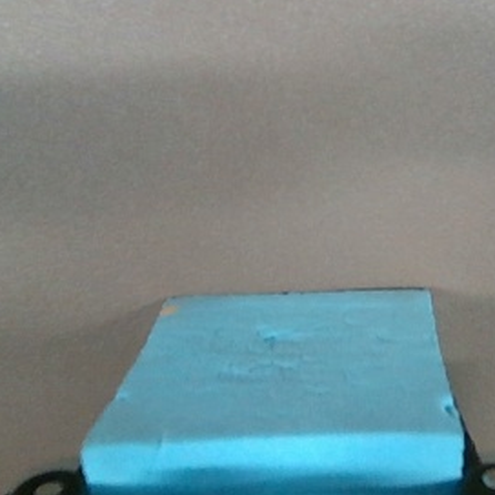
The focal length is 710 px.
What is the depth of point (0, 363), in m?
0.167
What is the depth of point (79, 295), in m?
0.164
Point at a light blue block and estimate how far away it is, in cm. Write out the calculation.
Position in the image: (277, 444)
Edges: (88, 437), (463, 437)
Size in the image = 463 − 88 = 375 px
True size ≈ 5.7 cm
Depth = focal length × true size / size in the image = 710 × 5.7 / 375 = 10.8 cm
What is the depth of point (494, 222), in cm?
16.3
